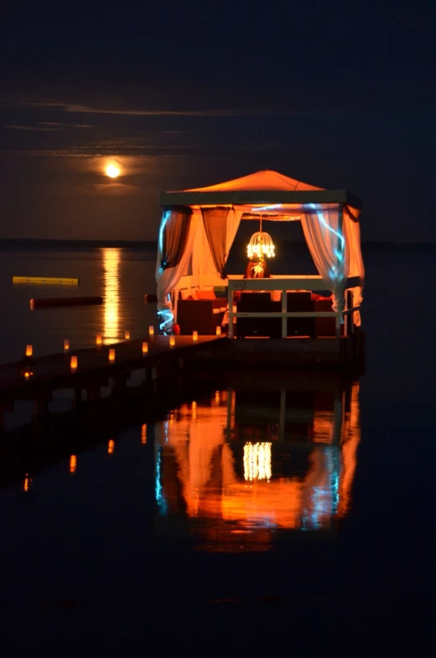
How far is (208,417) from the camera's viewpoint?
13078mm

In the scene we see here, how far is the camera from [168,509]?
8438 millimetres

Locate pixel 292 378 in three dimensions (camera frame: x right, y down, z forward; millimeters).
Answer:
(1098, 732, 16469)

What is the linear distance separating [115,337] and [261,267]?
20.4 ft

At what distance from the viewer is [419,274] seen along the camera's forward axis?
238ft

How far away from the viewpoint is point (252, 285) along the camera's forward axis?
1725 cm

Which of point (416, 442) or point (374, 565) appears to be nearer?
point (374, 565)

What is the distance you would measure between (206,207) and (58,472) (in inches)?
361

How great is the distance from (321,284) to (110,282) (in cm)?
4187

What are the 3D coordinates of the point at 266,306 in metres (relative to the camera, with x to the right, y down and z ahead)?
(0.75, -0.35, 17.30)

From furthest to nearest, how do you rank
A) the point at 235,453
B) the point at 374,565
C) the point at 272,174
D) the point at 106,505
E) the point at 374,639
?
the point at 272,174 → the point at 235,453 → the point at 106,505 → the point at 374,565 → the point at 374,639

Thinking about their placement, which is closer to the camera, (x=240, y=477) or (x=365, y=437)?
(x=240, y=477)

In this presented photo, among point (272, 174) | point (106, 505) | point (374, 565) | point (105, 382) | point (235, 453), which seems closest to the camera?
point (374, 565)

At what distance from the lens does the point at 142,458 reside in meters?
10.6

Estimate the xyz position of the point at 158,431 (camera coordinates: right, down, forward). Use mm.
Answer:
(-643, 1112, 12102)

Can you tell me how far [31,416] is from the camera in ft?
40.9

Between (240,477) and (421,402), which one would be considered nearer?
(240,477)

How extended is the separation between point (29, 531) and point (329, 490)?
2.61m

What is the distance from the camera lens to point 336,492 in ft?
29.9

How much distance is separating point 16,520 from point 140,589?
5.96ft

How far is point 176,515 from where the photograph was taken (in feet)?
27.0

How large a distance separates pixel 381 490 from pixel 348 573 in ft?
8.08

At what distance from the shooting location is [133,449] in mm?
11000
